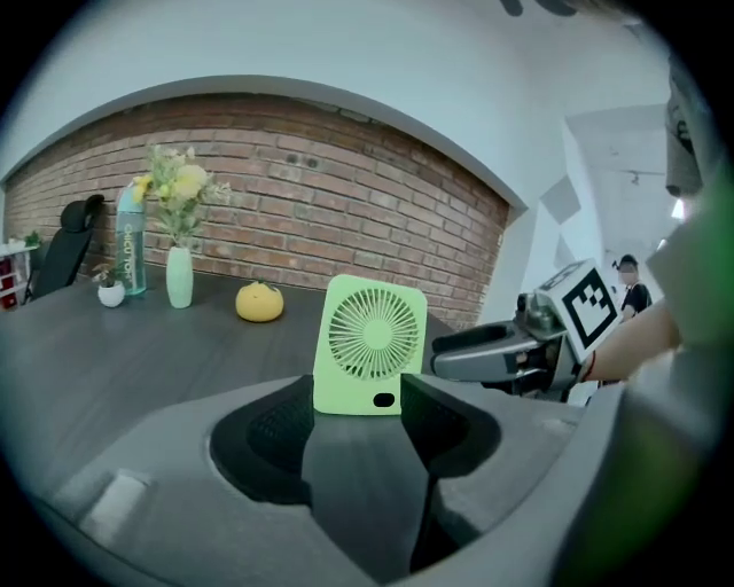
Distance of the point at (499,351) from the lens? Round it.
About 12 centimetres
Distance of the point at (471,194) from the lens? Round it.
About 72 centimetres
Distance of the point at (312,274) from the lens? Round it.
About 62 centimetres
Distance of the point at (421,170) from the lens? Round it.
About 62 centimetres
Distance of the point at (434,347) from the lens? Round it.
About 22 centimetres
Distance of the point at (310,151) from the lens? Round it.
About 49 centimetres
